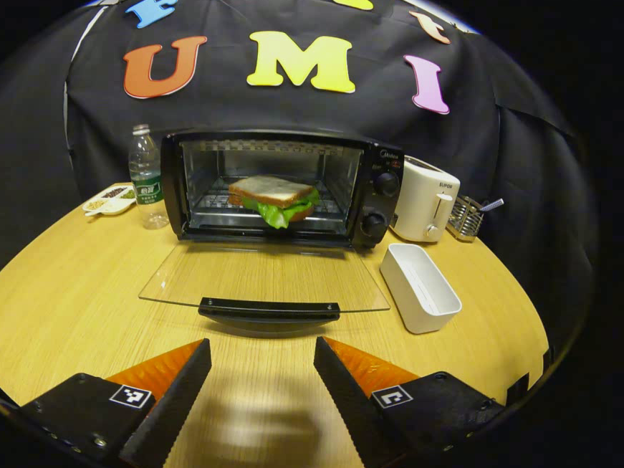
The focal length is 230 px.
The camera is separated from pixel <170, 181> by 26.5 cm.
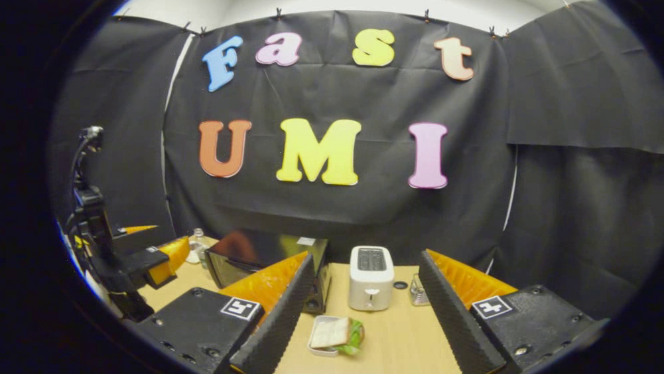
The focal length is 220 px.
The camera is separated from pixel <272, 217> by 96.3 cm.
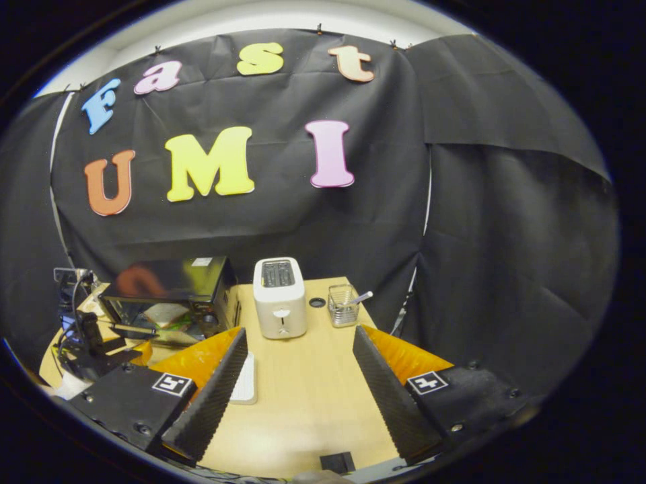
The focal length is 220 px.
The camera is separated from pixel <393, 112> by 74.8 cm.
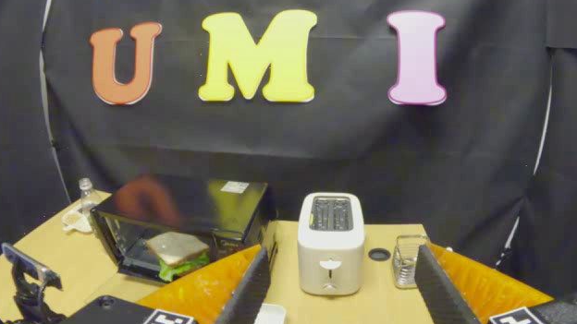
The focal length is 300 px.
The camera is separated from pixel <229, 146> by 91.0 cm.
